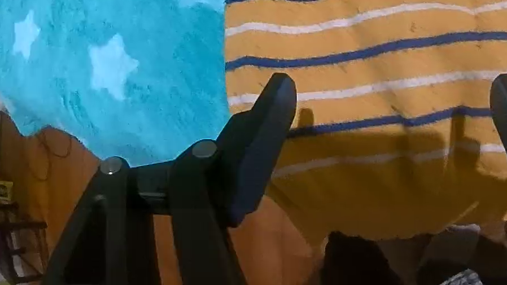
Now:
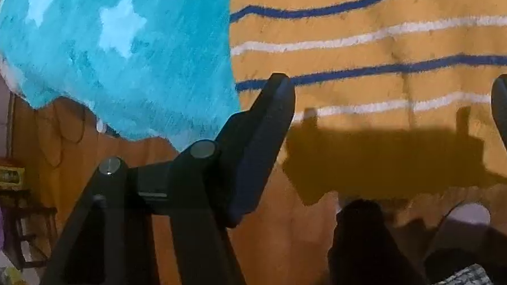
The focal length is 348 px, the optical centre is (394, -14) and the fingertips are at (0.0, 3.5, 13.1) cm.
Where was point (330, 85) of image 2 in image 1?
[331, 136]
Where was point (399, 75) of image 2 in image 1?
[399, 126]
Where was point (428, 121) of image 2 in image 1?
[428, 171]
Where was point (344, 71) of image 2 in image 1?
[344, 123]
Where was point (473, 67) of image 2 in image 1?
[474, 118]
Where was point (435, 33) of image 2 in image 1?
[435, 86]
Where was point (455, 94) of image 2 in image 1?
[456, 145]
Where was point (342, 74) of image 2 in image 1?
[343, 126]
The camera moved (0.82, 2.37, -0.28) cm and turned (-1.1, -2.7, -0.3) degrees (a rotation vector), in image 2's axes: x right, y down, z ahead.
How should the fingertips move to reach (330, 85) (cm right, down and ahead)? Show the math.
Same point in image 1: (331, 136)
Lens distortion: too large to triangulate
Depth by eye ≈ 17.4 cm
Right of the camera ≈ -3.3 cm
Down from the camera ≈ 5.2 cm
Offset = (right, down, depth) - fingertips = (-3.3, 5.2, 17.4) - (0.0, 3.5, 13.1) = (-3.3, 1.7, 4.3) cm
Would closing now pinch that exact spot? no
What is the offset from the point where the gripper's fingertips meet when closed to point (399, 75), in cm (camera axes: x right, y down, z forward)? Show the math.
Same point in image 1: (399, 126)
Lens distortion: too large to triangulate
Depth by eye ≈ 17.3 cm
Right of the camera = (x - centre x) · depth / focal length = (399 - 394) · 17.3 / 348 = 0.2 cm
Down from the camera = (y - centre y) · depth / focal length = (75 - (-14)) · 17.3 / 348 = 4.4 cm
Offset = (right, down, depth) - fingertips = (0.2, 4.4, 17.3) - (0.0, 3.5, 13.1) = (0.2, 0.9, 4.2) cm
Would closing now pinch that exact spot? no
